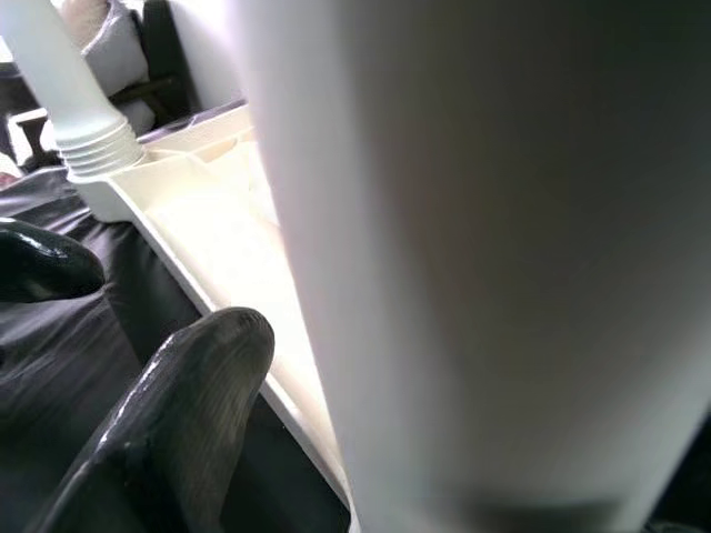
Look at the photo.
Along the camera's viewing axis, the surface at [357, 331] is 0.069 meters out.
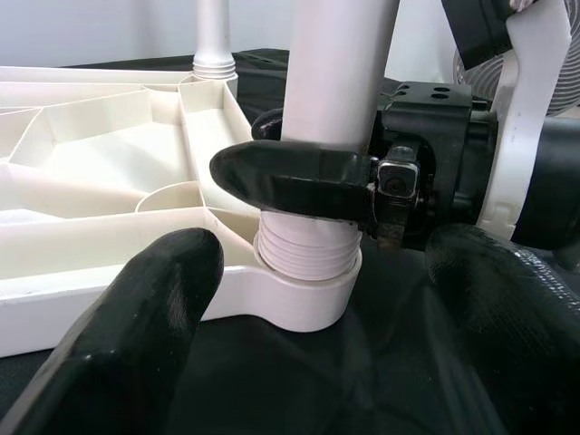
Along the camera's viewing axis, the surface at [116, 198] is 0.195 meters out.
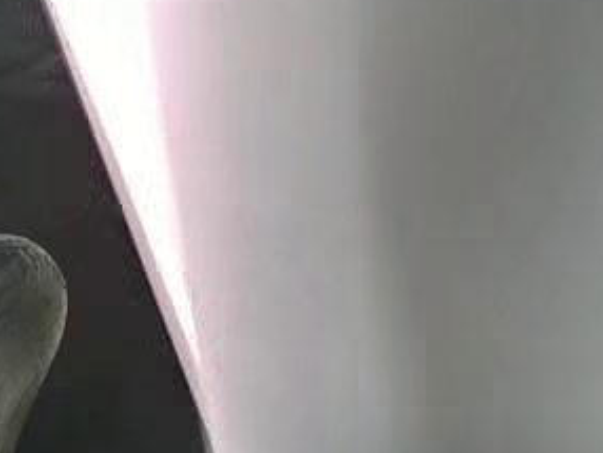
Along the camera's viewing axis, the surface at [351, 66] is 0.057 meters out.
